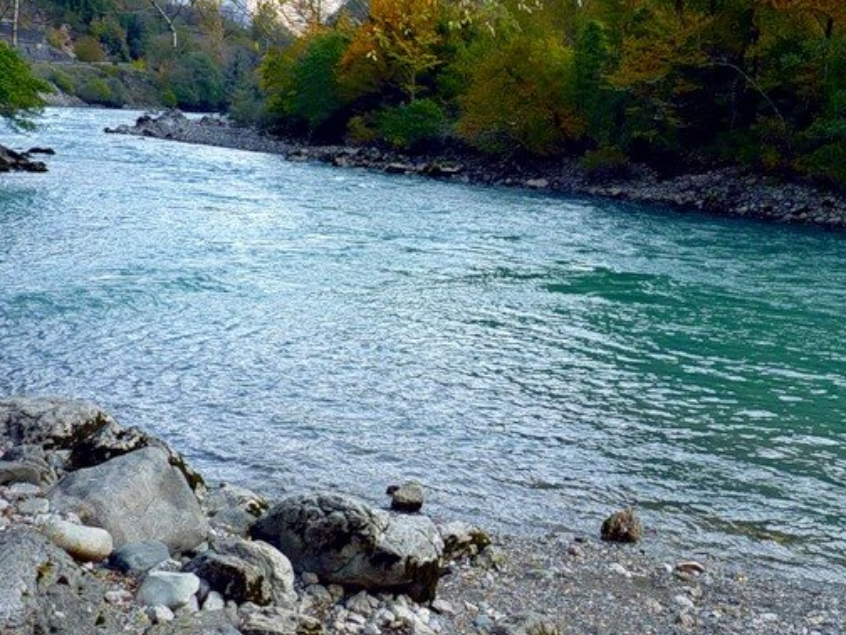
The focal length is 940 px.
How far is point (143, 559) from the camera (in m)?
5.230
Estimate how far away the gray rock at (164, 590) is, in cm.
479.3
